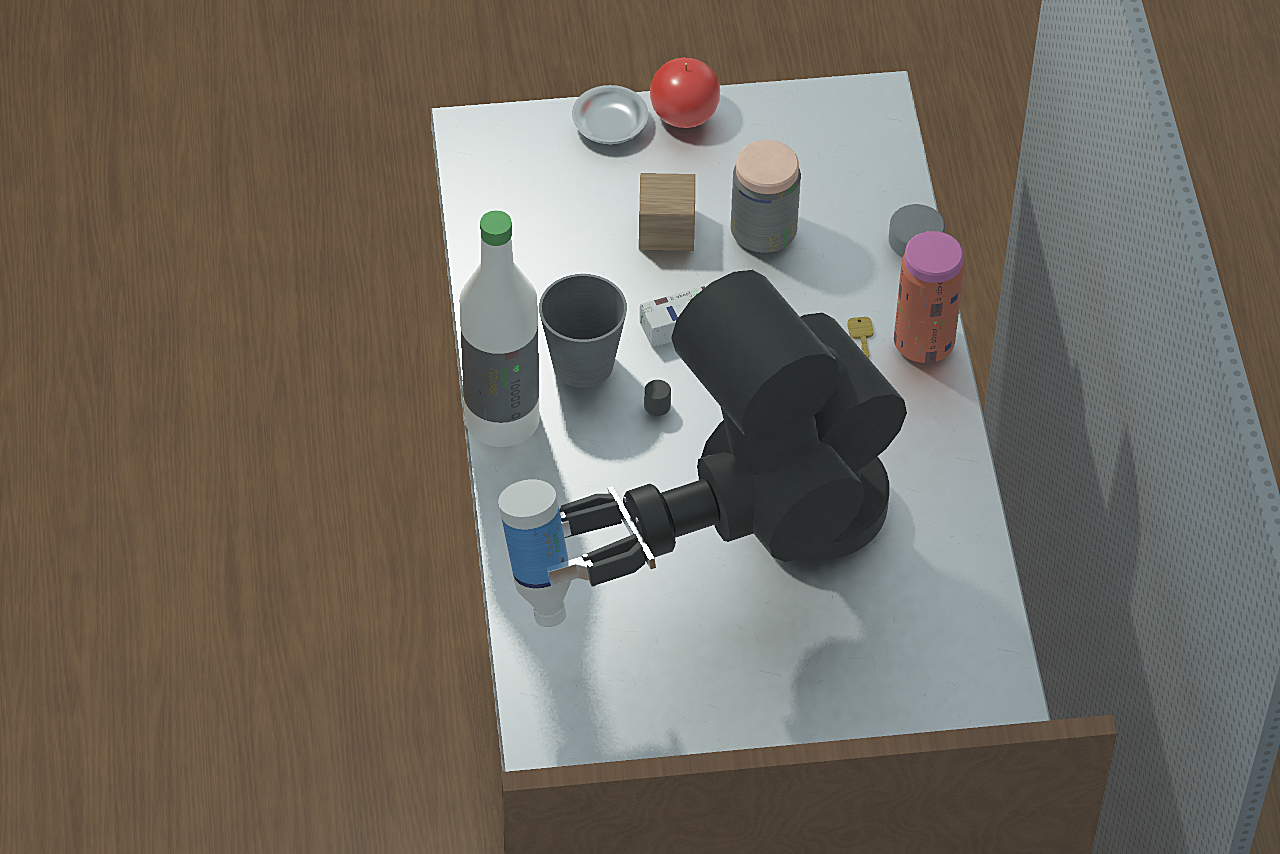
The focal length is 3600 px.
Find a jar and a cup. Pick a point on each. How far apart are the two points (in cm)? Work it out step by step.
Jar: pixel (765, 196), depth ~ 370.1 cm
Cup: pixel (582, 327), depth ~ 368.2 cm
Difference in the image plane ~ 23.1 cm
Depth difference = 370.1 - 368.2 = 1.9 cm
Total distance = sqrt(difference in the image plane**2 + depth difference**2) = sqrt(23.1**2 + 1.9**2) = 23.2 cm
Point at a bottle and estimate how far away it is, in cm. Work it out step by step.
Location: (499, 342)
Edge pixels: (460, 329), (537, 327)
Span in pixels = sqrt((537 - 460)**2 + (329 - 327)**2) = 77 px
Real span ~ 7.5 cm
Depth = focal length * real span / span in pixels = 3600 * 7.5 / 77 = 350.6 cm
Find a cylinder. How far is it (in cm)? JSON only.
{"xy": [657, 397], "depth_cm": 362.1}
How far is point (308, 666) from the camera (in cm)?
455.1
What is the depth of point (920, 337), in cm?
364.8
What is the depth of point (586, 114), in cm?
388.2
